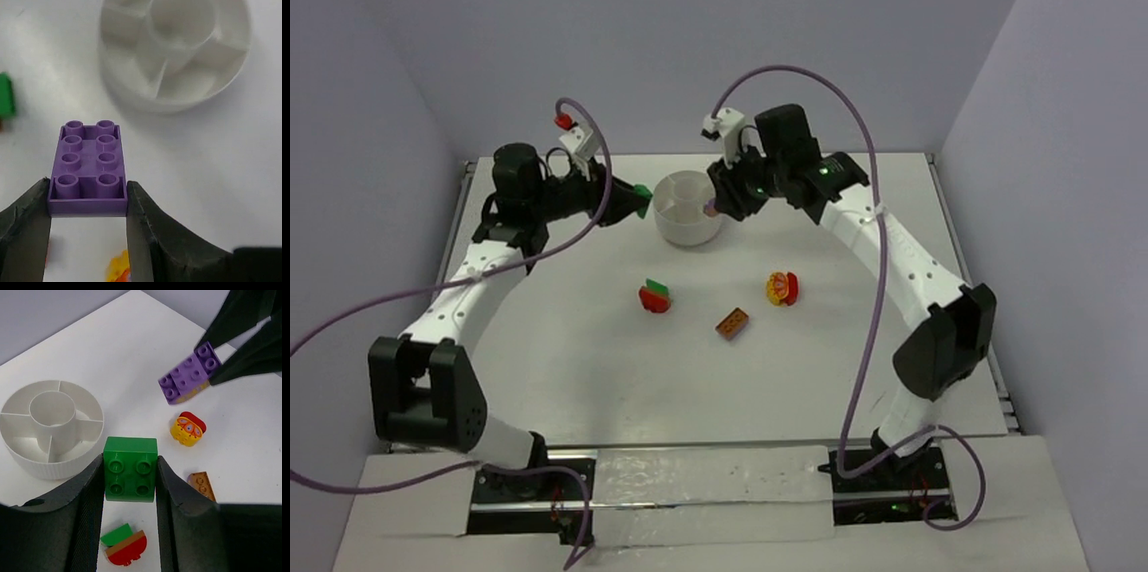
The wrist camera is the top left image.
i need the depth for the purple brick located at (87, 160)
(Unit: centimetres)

The purple brick located at (87, 160) sits about 15.2 centimetres away.

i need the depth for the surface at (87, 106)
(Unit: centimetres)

The surface at (87, 106) sits about 40.7 centimetres away.

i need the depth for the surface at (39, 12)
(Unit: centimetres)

The surface at (39, 12) sits about 40.7 centimetres away.

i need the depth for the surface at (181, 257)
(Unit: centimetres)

The surface at (181, 257) sits about 7.1 centimetres away.

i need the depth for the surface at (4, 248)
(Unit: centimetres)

The surface at (4, 248) sits about 7.4 centimetres away.

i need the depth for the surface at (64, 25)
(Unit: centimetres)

The surface at (64, 25) sits about 41.0 centimetres away.

